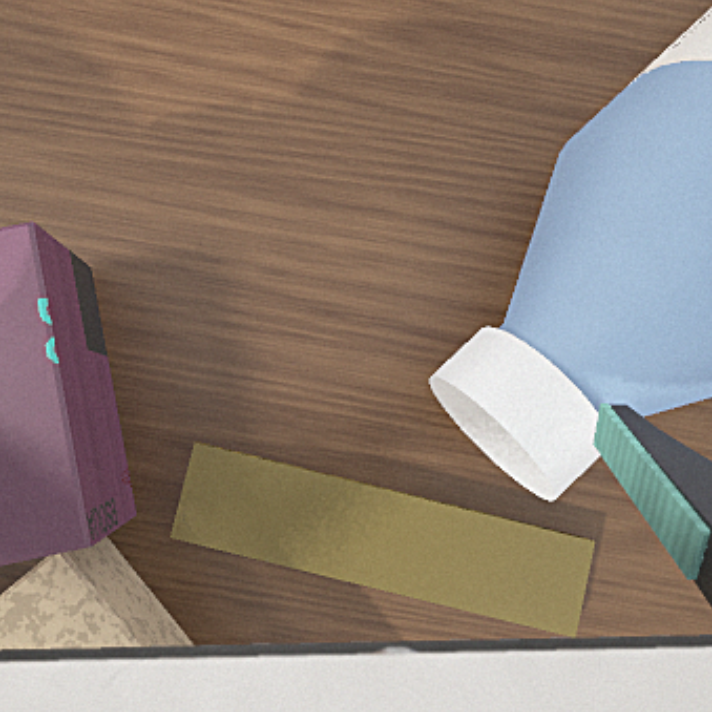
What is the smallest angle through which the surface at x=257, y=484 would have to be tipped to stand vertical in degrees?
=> 90
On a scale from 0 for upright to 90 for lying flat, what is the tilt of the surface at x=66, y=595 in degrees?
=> 90
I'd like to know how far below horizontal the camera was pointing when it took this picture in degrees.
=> 82
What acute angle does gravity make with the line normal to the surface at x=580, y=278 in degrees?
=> 47
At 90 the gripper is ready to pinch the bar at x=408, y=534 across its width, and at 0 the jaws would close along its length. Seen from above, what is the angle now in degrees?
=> 15
